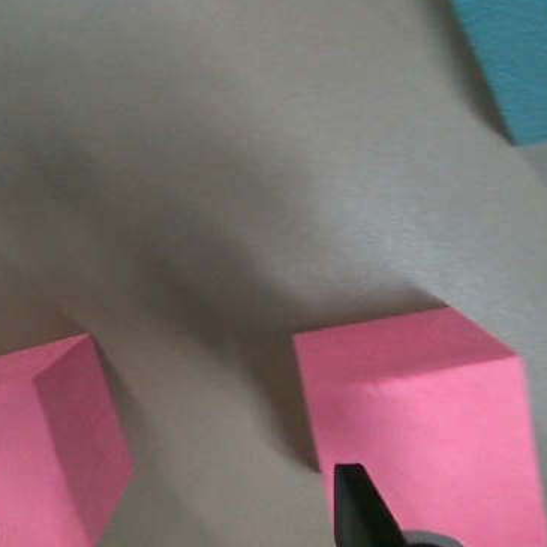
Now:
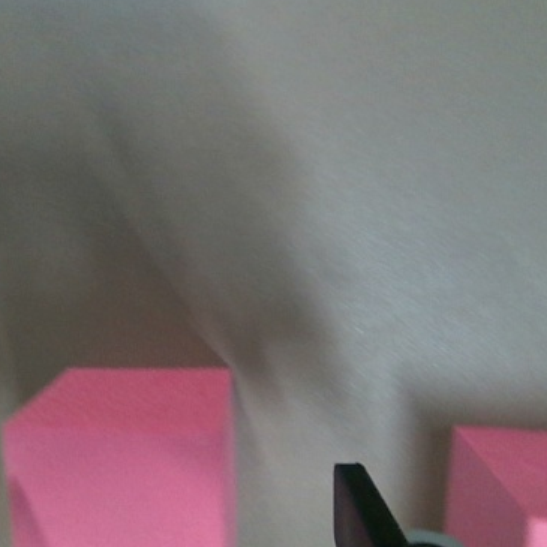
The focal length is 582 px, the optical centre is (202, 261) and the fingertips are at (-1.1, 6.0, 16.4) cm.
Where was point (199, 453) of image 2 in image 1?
[22, 399]
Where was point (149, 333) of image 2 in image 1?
[18, 321]
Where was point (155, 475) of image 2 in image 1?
out of view
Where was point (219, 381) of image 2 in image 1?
[71, 344]
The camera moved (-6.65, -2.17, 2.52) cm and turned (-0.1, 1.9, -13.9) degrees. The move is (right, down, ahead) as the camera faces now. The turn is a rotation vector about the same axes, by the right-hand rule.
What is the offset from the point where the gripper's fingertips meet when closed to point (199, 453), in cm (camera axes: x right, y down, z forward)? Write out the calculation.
Match in image 1: (22, 399)
Lens distortion: small
With the camera's turn undone = (22, 399) rotated by (0.1, -1.9, 13.9) degrees = (-27, 349)
Disparity in x = -27 - 199 = -226 px
Pixels from centre = -27 - 202 = -229 px
Depth = (focal length * move right - pixels from centre * move ahead) / disparity = (582 * (-6.65) - (-229) * 2.52) / (-226) = (-3870.3 - (-577.08)) / (-226) = -3293.22 / (-226) = 14.6 cm
Right of the camera = (x - centre x) * depth / focal length = (199 - 202) * 14.6 / 582 = -0.1 cm
Down from the camera = (y - centre y) * depth / focal length = (453 - 261) * 14.6 / 582 = 4.8 cm
Offset = (right, down, depth) - fingertips = (-0.1, 4.8, 14.6) - (-1.1, 6.0, 16.4) = (1.0, -1.2, -1.8) cm
Would closing now pinch that exact spot? maybe
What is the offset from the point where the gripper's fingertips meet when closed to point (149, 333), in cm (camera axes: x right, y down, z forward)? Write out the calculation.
Match in image 1: (18, 321)
Lens distortion: small
With the camera's turn undone = (18, 321) rotated by (0.1, -1.9, 13.9) degrees = (-12, 272)
Disparity in x = -12 - 149 = -161 px
Pixels from centre = -12 - 202 = -214 px
Depth = (focal length * move right - pixels from centre * move ahead) / disparity = (582 * (-6.65) - (-214) * 2.52) / (-161) = (-3870.3 - (-539.28)) / (-161) = -3331.02 / (-161) = 20.7 cm
Right of the camera = (x - centre x) * depth / focal length = (149 - 202) * 20.7 / 582 = -1.9 cm
Down from the camera = (y - centre y) * depth / focal length = (333 - 261) * 20.7 / 582 = 2.6 cm
Offset = (right, down, depth) - fingertips = (-1.9, 2.6, 20.7) - (-1.1, 6.0, 16.4) = (-0.8, -3.4, 4.3) cm
Would closing now pinch that exact spot? no
